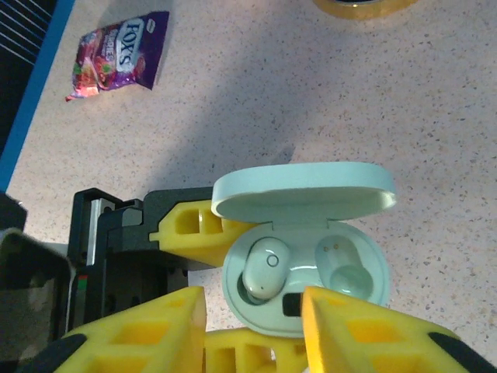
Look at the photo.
If you push the candy packet seen at (118, 56) toward the centre of the photo, on which side of it are you, right or left?
Answer: left
If this photo were rotated 180 degrees, which would then sit nearer the bottom edge, the earbud seen at (268, 260) or the candy packet seen at (118, 56)?
Answer: the candy packet
When rendering a z-buffer whose values increase with distance from the camera, which has the smaller value, the earbud seen at (268, 260) or the candy packet seen at (118, 56)?
Answer: the earbud
Pulled directly away from the camera, would the earbud seen at (268, 260) lead the way ahead of the candy packet seen at (118, 56)?
Answer: no
Starting at the earbud seen at (268, 260) and applying the offset to the candy packet seen at (118, 56) twice, on which side of the candy packet seen at (118, 56) do you land, left or right?
Answer: left
